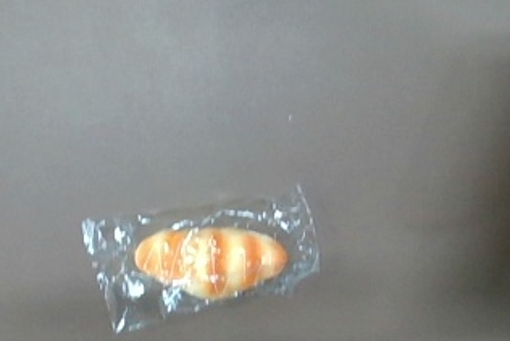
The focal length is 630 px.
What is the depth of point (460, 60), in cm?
55.0
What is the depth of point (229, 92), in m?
0.553
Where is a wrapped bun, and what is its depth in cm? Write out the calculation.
Location: (207, 259)
Edge pixels: (136, 263), (286, 263)
Size in pixels = 286 - 136 = 150 px
True size ≈ 13.4 cm
Depth = focal length · true size / size in pixels = 630 · 13.4 / 150 = 56.3 cm
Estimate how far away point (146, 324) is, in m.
0.574
